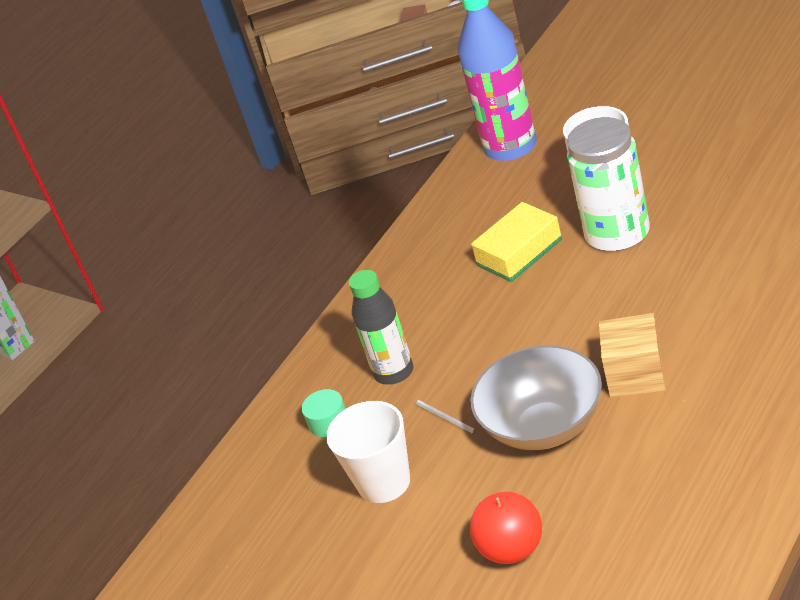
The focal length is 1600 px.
Between the bottle @ <495, 84> and the spot at <100, 135>, the one more in the foreground is the bottle @ <495, 84>.
The distance from the camera to the cylinder @ <322, 410> is 1.7 meters.
The offset in depth of the sponge @ <516, 241> relative to the spot at <493, 504> is 0.3 meters.
Of the spot at <218, 261> and the spot at <481, 551>, the lower depth value goes to the spot at <481, 551>.
Between the spot at <360, 319> and the spot at <463, 104>, the nearer to the camera turns out to be the spot at <360, 319>.
The distance separating the bottle @ <495, 84> and the sponge @ <516, 241> is roughly 0.2 meters.
